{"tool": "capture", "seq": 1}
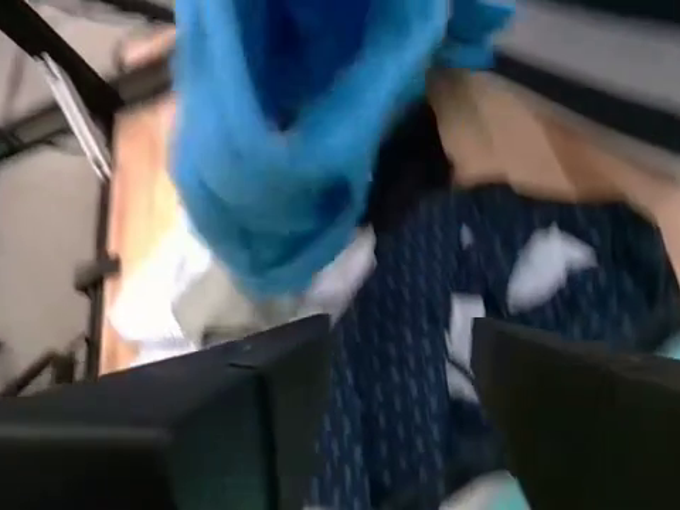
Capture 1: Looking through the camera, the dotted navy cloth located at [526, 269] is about 331 millimeters away.
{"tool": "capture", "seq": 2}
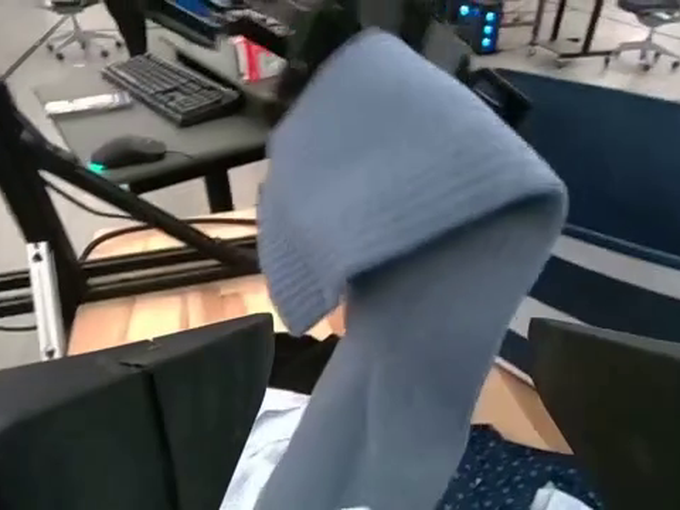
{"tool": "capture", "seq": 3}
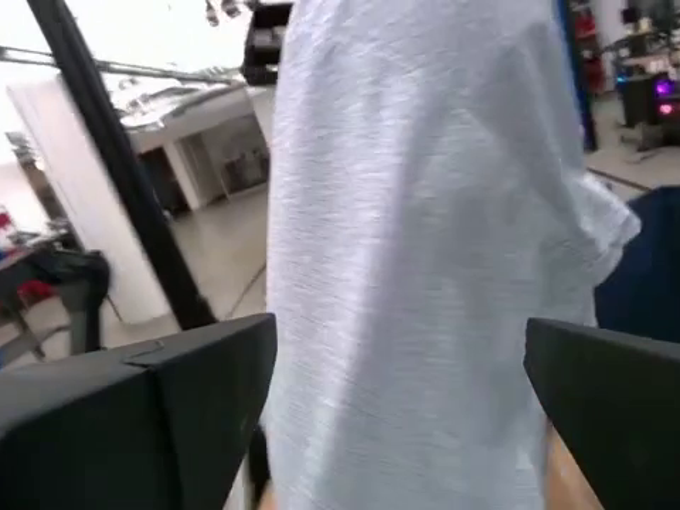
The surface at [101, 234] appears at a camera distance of 3918 millimeters.
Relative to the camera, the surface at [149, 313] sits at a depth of 4222 millimeters.
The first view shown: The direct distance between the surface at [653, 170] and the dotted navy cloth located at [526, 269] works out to 164 millimeters.
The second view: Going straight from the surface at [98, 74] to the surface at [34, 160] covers 856 millimeters.
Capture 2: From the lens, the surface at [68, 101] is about 1054 millimeters away.
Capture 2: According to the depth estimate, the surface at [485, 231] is 125 millimeters from the camera.
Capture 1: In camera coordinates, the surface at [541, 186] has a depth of 407 millimeters.
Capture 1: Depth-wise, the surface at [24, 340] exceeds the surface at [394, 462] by 1461 millimeters.
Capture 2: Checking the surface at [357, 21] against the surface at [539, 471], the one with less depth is the surface at [357, 21].
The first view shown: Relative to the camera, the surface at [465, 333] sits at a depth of 320 millimeters.
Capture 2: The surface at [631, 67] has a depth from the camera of 4274 millimeters.
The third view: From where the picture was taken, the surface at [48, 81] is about 3557 millimeters away.
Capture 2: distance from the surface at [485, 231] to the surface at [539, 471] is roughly 376 millimeters
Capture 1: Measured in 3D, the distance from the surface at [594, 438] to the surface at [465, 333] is 265 millimeters.
